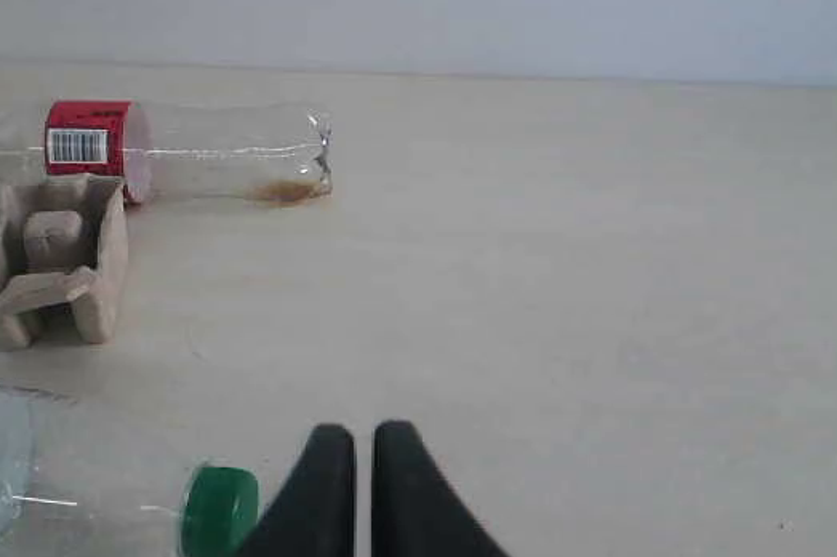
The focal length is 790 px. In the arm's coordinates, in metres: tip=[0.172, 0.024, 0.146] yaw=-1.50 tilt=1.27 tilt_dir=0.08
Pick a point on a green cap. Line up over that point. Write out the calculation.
Green cap: at (220, 514)
Where the gripper would land: below the image
Error right in the image ≈ -0.048 m
Error up in the image ≈ 0.084 m
Image right, in the arm's axes = (cos(yaw), sin(yaw)) = (cos(-1.50), sin(-1.50)) = (0.071, -0.997)
Image up, in the arm's axes = (-sin(yaw), cos(yaw)) = (0.997, 0.071)
Move = error right · image right + error up · image up = -0.048 · (0.071, -0.997) + 0.084 · (0.997, 0.071) = (0.080, 0.054) m
Goal = tip + move = (0.172, 0.024) + (0.080, 0.054) = (0.252, 0.078) m
Distance to move = √(0.080² + 0.054²) = 0.097 m
Lined up to begin with (within 0.02 m)? 0.097 ≥ 0.02, so no
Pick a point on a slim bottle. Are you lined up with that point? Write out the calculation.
Slim bottle: at (180, 152)
Where the gripper would land: below the image
Error right in the image ≈ -0.116 m
Error up in the image ≈ 0.358 m
Image right, in the arm's axes = (cos(yaw), sin(yaw)) = (cos(-1.50), sin(-1.50)) = (0.071, -0.997)
Image up, in the arm's axes = (-sin(yaw), cos(yaw)) = (0.997, 0.071)
Move = error right · image right + error up · image up = -0.116 · (0.071, -0.997) + 0.358 · (0.997, 0.071) = (0.349, 0.141) m
Goal = tip + move = (0.172, 0.024) + (0.349, 0.141) = (0.521, 0.165) m
Distance to move = √(0.349² + 0.141²) = 0.376 m
Lined up (within 0.02 m)? 0.376 ≥ 0.02, so no
